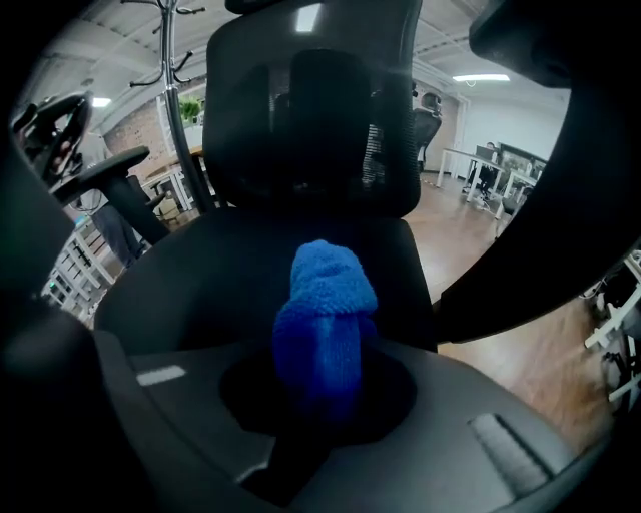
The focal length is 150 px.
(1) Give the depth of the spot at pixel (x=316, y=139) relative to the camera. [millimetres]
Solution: 213 mm.
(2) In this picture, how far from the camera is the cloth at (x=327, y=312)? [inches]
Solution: 2.5 in.
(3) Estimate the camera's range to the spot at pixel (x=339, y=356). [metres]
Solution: 0.061 m.
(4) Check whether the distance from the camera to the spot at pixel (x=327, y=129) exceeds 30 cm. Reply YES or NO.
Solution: NO.
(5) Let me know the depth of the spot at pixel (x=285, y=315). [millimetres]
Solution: 68 mm.
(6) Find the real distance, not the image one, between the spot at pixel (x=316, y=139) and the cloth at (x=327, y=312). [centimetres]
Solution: 26.0 cm.
